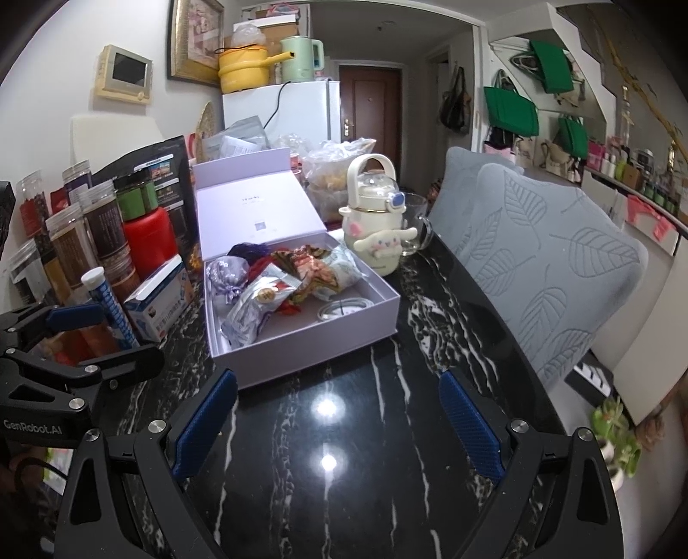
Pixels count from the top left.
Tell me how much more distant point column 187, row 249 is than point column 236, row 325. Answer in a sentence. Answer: With point column 236, row 325 set to zero depth, point column 187, row 249 sits at 18.9 cm.
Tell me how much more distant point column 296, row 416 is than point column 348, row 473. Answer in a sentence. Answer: With point column 348, row 473 set to zero depth, point column 296, row 416 sits at 4.9 cm.
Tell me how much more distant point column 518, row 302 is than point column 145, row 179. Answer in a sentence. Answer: With point column 145, row 179 set to zero depth, point column 518, row 302 sits at 9.5 cm.
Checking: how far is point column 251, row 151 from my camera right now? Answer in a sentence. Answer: Point column 251, row 151 lies at roughly 58.7 cm from the camera.
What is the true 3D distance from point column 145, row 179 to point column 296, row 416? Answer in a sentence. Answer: distance from point column 145, row 179 to point column 296, row 416 is roughly 40.2 cm
